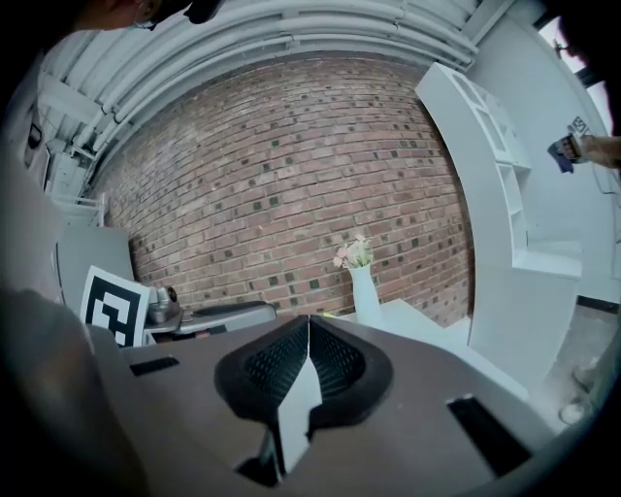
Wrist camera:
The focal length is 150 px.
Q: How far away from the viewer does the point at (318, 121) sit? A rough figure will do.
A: It's about 607 mm away.
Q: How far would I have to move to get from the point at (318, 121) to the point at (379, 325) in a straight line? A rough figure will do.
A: About 956 mm apart.
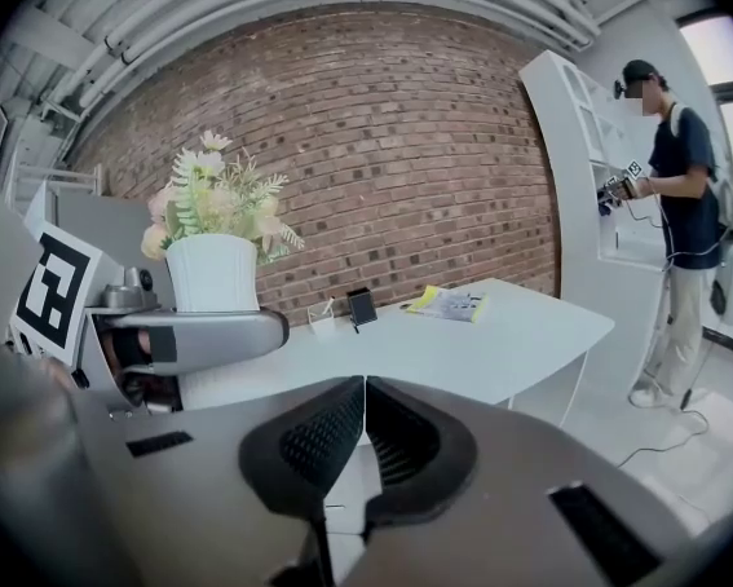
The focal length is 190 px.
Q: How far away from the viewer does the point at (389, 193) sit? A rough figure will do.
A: It's about 759 mm away.
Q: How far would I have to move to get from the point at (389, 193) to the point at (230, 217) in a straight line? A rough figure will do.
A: About 754 mm apart.
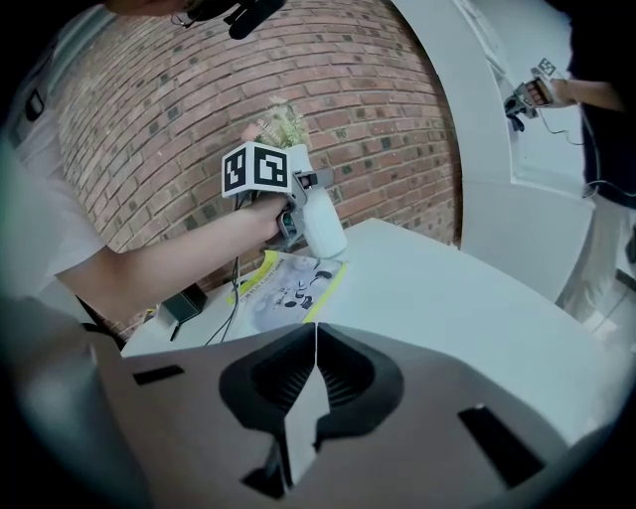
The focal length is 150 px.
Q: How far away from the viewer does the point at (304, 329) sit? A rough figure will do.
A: It's about 98 mm away.
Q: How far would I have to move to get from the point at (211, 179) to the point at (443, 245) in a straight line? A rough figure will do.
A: About 600 mm apart.
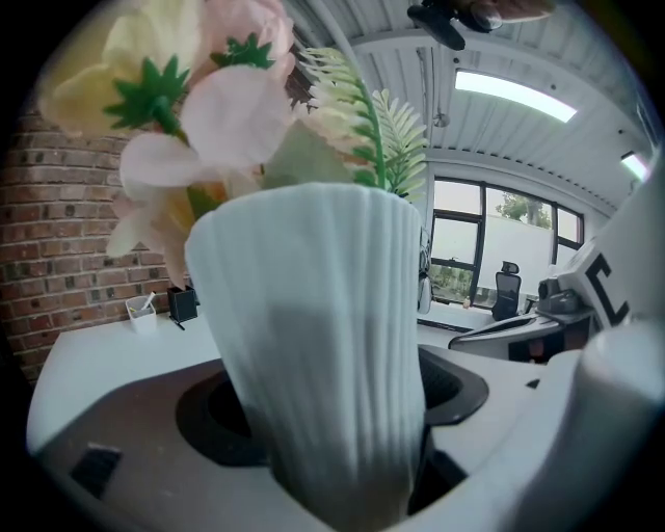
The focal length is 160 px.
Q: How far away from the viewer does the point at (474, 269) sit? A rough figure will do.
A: It's about 2143 mm away.
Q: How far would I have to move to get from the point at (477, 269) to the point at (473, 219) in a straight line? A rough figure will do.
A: About 842 mm apart.
